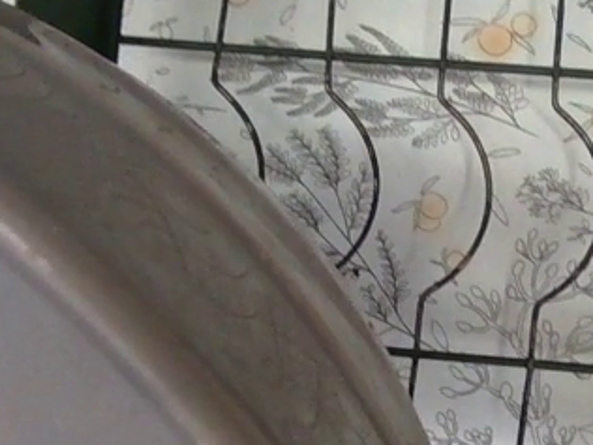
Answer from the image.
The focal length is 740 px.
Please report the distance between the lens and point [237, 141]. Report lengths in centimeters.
25.9
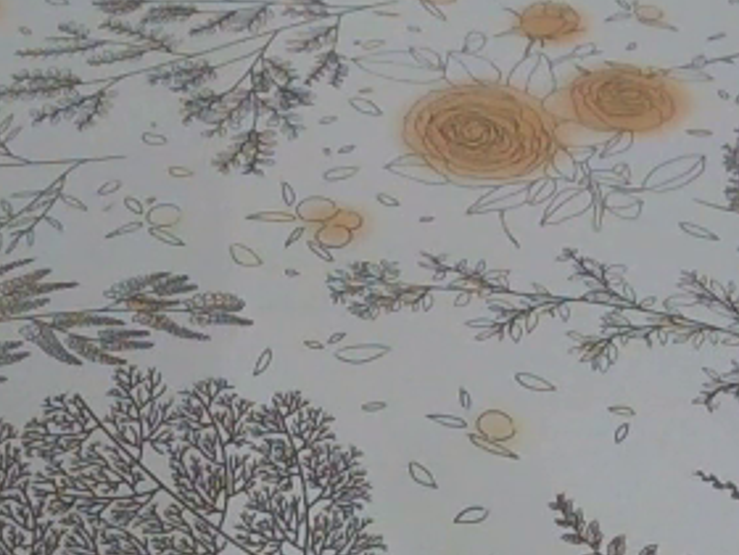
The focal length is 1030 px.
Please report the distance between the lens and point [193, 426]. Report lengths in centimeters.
20.5
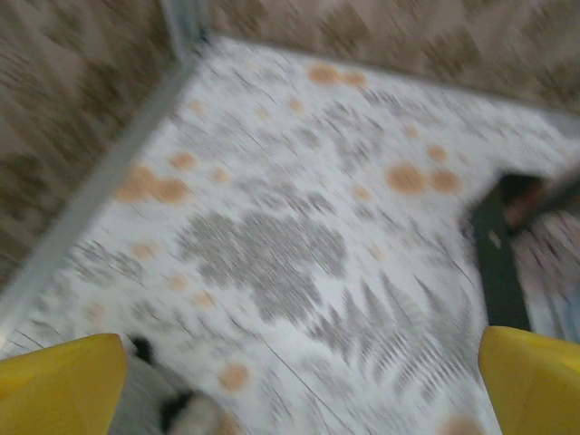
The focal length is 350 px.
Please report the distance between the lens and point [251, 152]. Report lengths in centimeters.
38.1
